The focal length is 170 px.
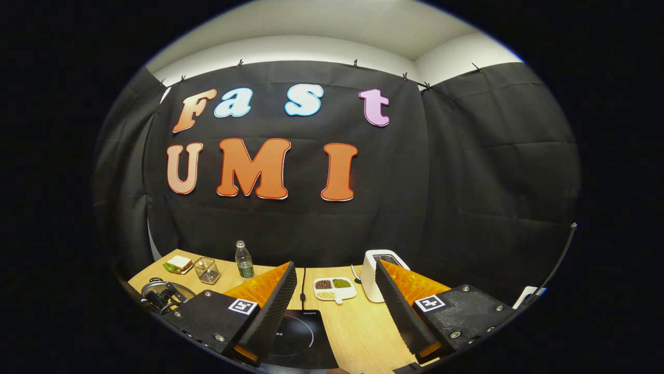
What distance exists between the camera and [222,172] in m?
0.569

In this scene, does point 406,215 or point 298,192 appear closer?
point 298,192

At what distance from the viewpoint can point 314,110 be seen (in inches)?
24.83

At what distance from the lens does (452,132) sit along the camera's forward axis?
657 mm

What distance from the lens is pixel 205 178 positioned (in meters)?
0.561

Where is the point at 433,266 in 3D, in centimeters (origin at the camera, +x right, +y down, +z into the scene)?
(55.2, 47.1, 68.7)

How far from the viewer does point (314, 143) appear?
2.104 feet

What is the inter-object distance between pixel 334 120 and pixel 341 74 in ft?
1.177

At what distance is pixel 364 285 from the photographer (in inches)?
20.48

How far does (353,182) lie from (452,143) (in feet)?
1.919

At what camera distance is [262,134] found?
0.595 meters

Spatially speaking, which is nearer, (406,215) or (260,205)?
(260,205)

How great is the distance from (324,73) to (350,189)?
697 millimetres

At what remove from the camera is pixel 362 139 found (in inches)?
27.30

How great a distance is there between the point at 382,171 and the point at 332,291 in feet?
2.017

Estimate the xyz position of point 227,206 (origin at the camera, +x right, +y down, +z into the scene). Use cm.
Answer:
(-44.7, 7.8, 60.2)

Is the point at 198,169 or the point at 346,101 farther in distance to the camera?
the point at 346,101
